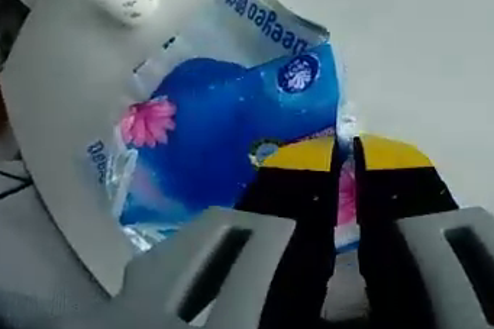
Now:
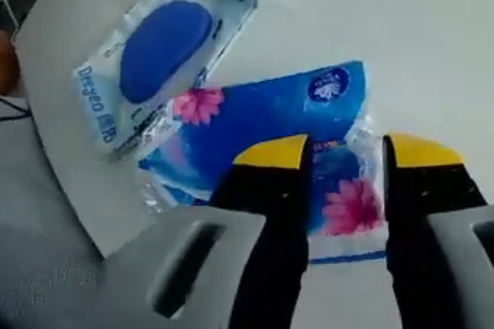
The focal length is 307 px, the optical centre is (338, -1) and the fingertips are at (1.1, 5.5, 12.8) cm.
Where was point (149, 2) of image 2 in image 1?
[164, 58]
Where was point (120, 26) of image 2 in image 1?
[128, 90]
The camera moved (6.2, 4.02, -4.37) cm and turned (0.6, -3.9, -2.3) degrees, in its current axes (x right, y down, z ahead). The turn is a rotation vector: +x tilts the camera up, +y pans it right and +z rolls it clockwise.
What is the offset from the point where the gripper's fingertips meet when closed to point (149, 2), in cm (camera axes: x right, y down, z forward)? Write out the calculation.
Same point in image 1: (164, 58)
Lens distortion: too large to triangulate
Depth ≈ 26.2 cm
Right of the camera ≈ -18.6 cm
Down from the camera ≈ 0.3 cm
From the fingertips = (right, down, depth) − fingertips = (-18.6, 0.3, 26.2) − (1.1, 5.5, 12.8) = (-19.7, -5.2, 13.4) cm
Would closing now pinch that exact spot? no
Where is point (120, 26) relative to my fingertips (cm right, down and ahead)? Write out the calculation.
Same point in image 1: (128, 90)
Lens distortion: too large to triangulate
Depth ≈ 25.0 cm
Right of the camera ≈ -21.8 cm
Down from the camera ≈ 2.8 cm
From the fingertips = (right, down, depth) − fingertips = (-21.8, 2.8, 25.0) − (1.1, 5.5, 12.8) = (-22.9, -2.7, 12.2) cm
Would closing now pinch that exact spot? no
